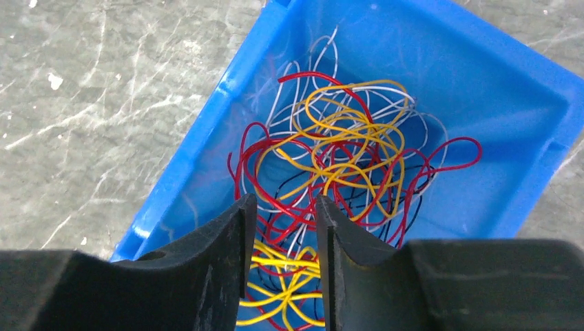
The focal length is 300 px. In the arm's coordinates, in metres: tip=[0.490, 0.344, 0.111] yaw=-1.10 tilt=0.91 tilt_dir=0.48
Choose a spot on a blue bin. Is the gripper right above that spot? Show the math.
Blue bin: pixel (503, 96)
Going straight down, the gripper lands at: (291, 192)
Offset right in the picture ~ 0.114 m
Offset up in the picture ~ 0.054 m
Picture right, in the arm's axes = (cos(yaw), sin(yaw)) = (cos(-1.10), sin(-1.10)) = (0.454, -0.891)
Picture up, in the arm's axes = (-sin(yaw), cos(yaw)) = (0.891, 0.454)
Move = offset right * picture right + offset up * picture up = 0.114 * (0.454, -0.891) + 0.054 * (0.891, 0.454) = (0.100, -0.077) m
New position = tip + move = (0.490, 0.344) + (0.100, -0.077) = (0.590, 0.267) m
Distance to move = sqrt(0.100**2 + (-0.077)**2) = 0.126 m
Lined up (within 0.02 m)? 0.126 >= 0.02, so no
